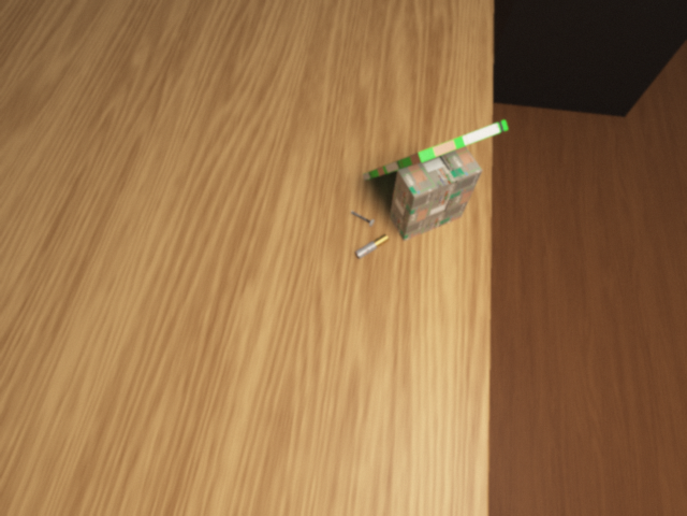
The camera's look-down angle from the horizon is 65 degrees.
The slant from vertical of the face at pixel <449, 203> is 0 degrees.
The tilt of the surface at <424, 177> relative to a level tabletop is 0 degrees.
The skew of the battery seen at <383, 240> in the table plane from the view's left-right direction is 34 degrees.
